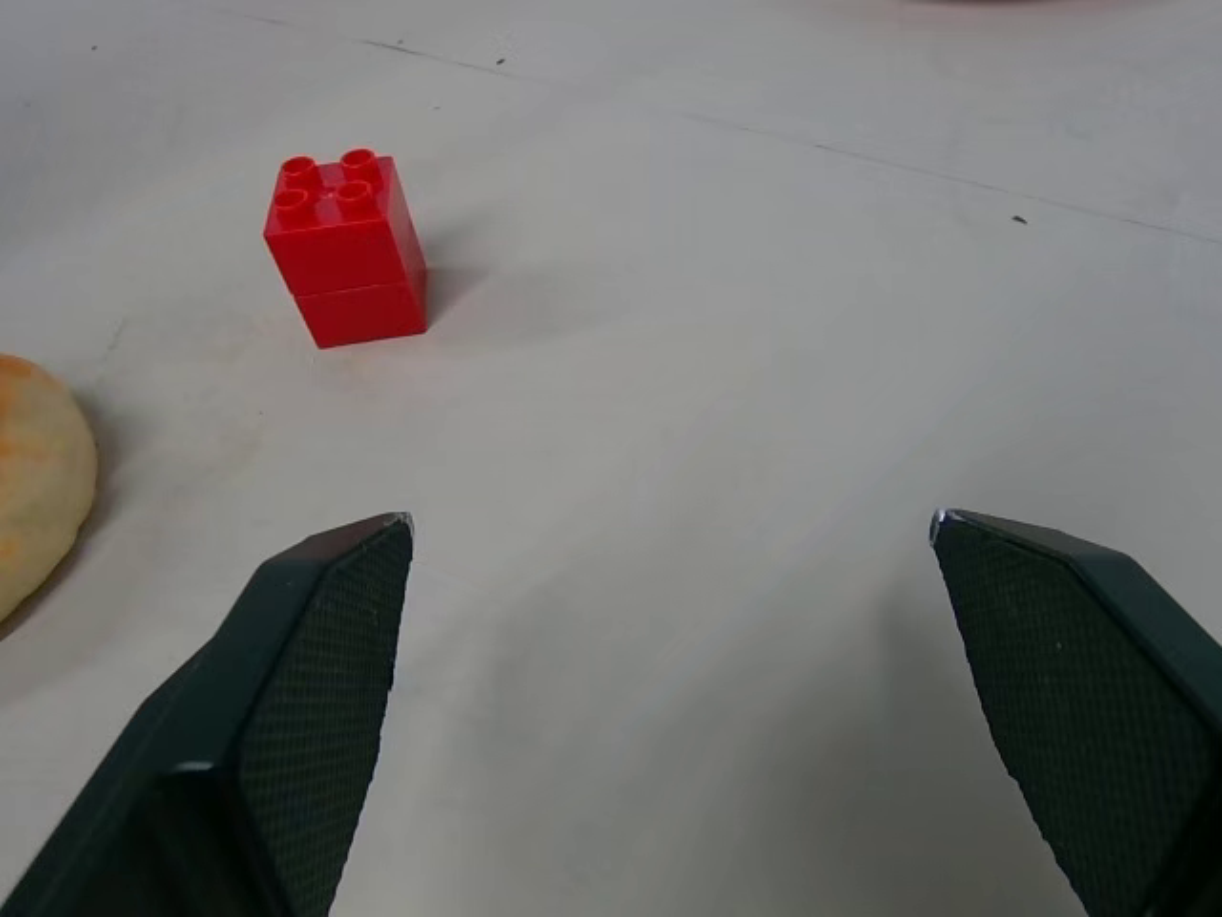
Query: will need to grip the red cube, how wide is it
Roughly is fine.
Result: around 36 mm
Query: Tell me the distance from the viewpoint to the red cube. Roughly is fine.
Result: around 179 mm
